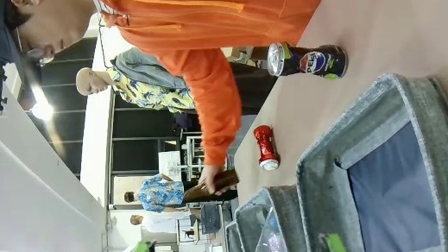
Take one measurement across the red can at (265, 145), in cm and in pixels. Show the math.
Real size: about 12.8 cm
Edge pixels: (262, 125), (270, 169)
Size in pixels = sqrt((270 - 262)^2 + (169 - 125)^2) = 45 px
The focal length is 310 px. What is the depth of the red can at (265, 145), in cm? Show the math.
Distance = focal length * real size / size in pixels = 310 * 12.8 / 45 = 88.2 cm
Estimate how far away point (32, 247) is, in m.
2.756
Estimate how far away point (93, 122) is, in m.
5.376
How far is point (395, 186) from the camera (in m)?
0.389
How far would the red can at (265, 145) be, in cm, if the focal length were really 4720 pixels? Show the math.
Distance = focal length * real size / size in pixels = 4720 * 12.8 / 45 = 1342.6 cm
